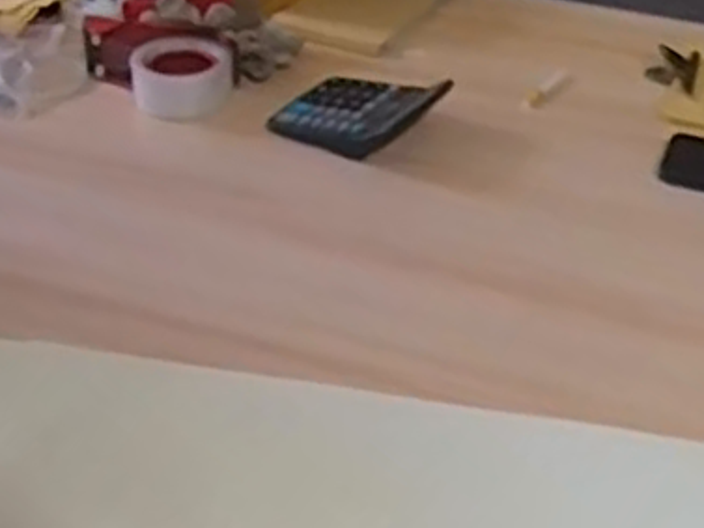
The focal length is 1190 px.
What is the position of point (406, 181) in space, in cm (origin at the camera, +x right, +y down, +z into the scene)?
(4.6, -7.1, 100.8)

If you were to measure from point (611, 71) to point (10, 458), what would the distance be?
2.620ft

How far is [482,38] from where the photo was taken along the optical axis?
49.31 inches

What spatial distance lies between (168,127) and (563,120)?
37.0 cm

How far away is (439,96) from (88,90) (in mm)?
354

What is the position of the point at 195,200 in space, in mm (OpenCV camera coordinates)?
(-129, -53, 980)

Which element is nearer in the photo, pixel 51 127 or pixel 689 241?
pixel 689 241

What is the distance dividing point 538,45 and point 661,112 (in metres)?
0.176

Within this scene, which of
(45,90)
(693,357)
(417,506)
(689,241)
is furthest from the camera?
(45,90)

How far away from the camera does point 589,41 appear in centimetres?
124.2

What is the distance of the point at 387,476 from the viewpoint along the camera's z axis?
0.626 meters

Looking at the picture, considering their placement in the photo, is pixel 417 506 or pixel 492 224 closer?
pixel 417 506

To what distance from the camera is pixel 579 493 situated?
24.85 inches

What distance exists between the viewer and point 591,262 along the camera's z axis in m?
0.919

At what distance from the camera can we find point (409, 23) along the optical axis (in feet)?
4.218

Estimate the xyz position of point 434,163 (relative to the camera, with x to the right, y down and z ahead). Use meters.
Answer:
(0.072, -0.089, 1.033)

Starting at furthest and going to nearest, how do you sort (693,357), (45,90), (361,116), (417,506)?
(45,90) → (361,116) → (693,357) → (417,506)

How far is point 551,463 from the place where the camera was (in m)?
0.645

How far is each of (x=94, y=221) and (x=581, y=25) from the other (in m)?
0.598

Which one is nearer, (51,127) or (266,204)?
(266,204)

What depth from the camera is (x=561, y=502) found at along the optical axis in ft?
2.063

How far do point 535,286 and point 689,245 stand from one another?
0.148 meters

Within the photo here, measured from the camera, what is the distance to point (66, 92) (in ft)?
3.846
